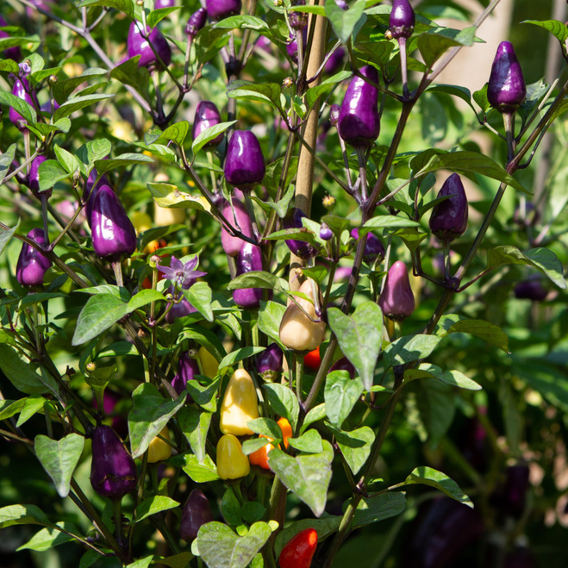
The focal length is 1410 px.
closest to cam between the spot at [466, 527] and the yellow pepper near [302, 316]?
yellow pepper near [302, 316]
depth of the dark purple pepper near [440, 537]
[millimetres]
1014
How far does the spot at [507, 502] lie from the point of view of this shot, in millimetres?
1016
how about the spot at [541, 503], is it farther than 2200 millimeters from the camera
(yes/no)
no
Straight-line distance, the spot at [507, 502] to the spot at [541, 503], in millimetres?
30
